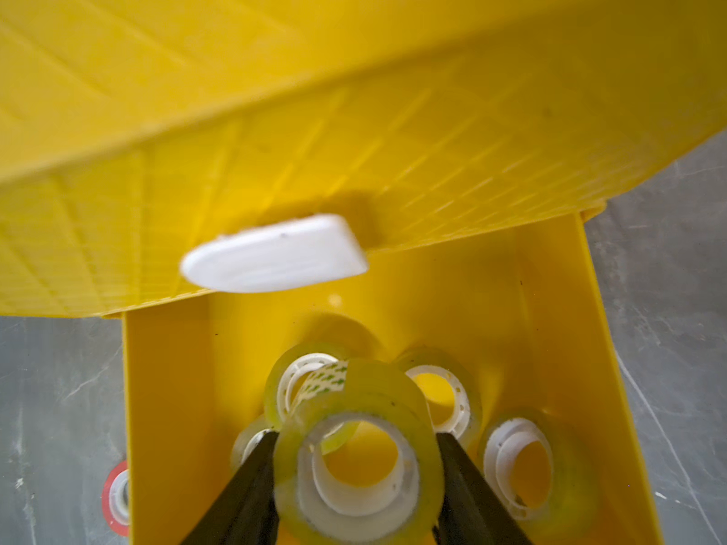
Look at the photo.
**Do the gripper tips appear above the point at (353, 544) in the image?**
yes

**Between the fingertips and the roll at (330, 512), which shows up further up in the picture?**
the fingertips

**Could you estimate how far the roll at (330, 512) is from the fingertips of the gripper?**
1.8 centimeters

